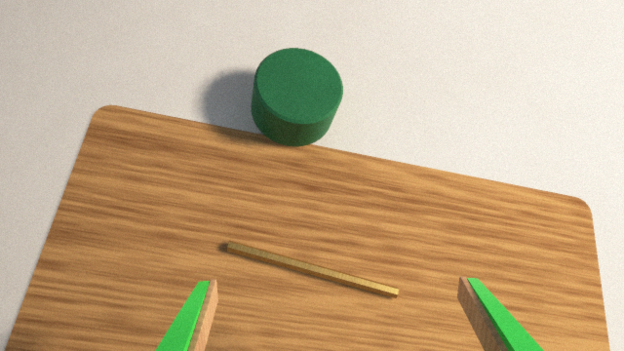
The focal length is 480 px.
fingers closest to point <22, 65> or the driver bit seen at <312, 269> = driver bit seen at <312, 269>
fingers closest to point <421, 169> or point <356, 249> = point <356, 249>
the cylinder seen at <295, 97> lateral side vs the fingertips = left
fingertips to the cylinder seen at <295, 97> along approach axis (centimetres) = 9.5
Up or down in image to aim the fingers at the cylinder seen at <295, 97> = up
